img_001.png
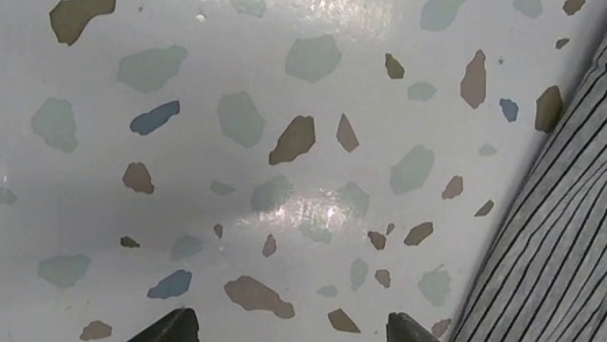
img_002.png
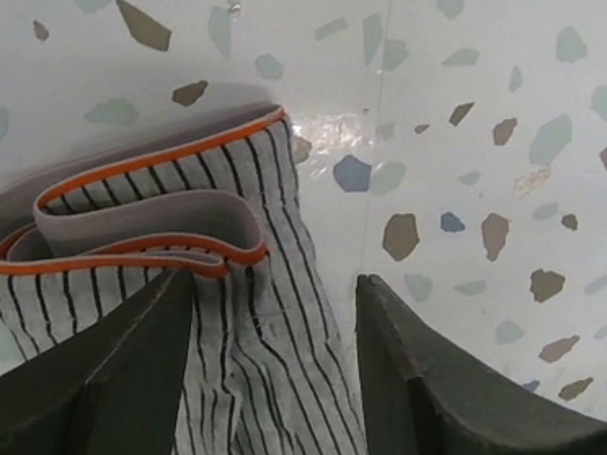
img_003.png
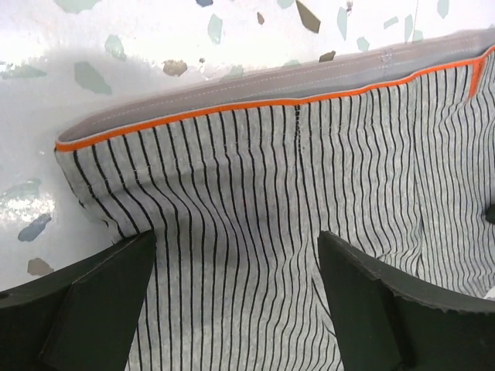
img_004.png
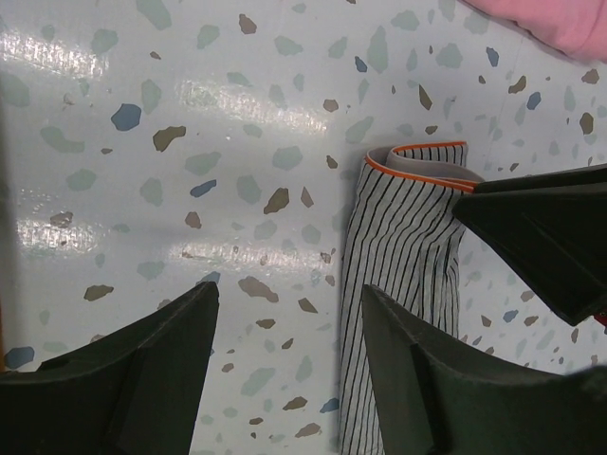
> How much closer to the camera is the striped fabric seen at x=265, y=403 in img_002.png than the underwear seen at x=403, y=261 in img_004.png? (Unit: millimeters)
50 millimetres.
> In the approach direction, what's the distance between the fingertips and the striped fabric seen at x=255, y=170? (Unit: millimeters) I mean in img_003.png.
30 millimetres.
